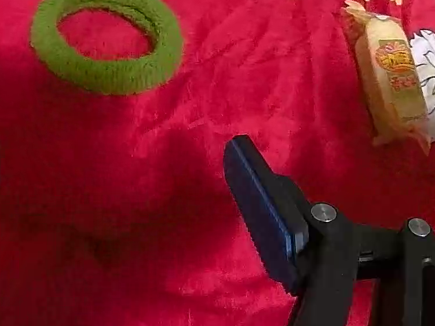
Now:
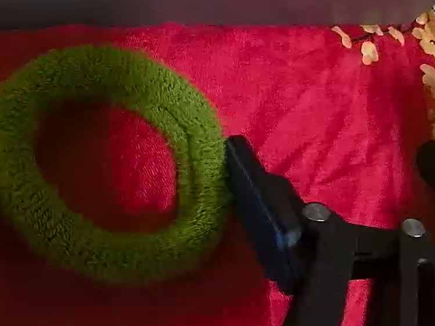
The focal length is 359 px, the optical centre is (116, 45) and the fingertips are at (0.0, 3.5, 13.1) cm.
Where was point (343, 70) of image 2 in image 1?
out of view
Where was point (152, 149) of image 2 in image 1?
[133, 34]
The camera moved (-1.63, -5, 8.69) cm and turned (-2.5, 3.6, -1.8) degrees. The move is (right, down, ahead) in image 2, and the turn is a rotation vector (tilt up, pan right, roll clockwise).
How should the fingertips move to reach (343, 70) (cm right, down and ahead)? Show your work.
In image 1: out of view, so can't triangulate
Estimated depth ≈ 14.3 cm
Right of the camera ≈ 10.6 cm
Down from the camera ≈ 1.2 cm
From the fingertips = (right, down, depth) - fingertips = (10.6, 1.2, 14.3) - (0.0, 3.5, 13.1) = (10.6, -2.3, 1.2) cm
If I closed now, would that point be between the fingertips? no
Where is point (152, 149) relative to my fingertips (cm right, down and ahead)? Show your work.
In image 1: (133, 34)
Lens distortion: small
Without the rotation = (133, 34) rotated by (2.5, -3.6, 1.8) degrees = (111, 18)
Parallax in y = 18 - 149 = -131 px
Pixels from centre = 18 - 45 = -27 px
Depth = (focal length * move down - pixels from centre * move ahead) / parallax = (359 * (-5) - (-27) * 8.69) / (-131) = (-1795 - (-234.63)) / (-131) = -1560.37 / (-131) = 11.9 cm
Right of the camera ≈ 1.2 cm
Down from the camera ≈ 3.6 cm
From the fingertips = (right, down, depth) - fingertips = (1.2, 3.6, 11.9) - (0.0, 3.5, 13.1) = (1.2, 0.1, -1.2) cm
If I closed now, would that point be between the fingertips? yes
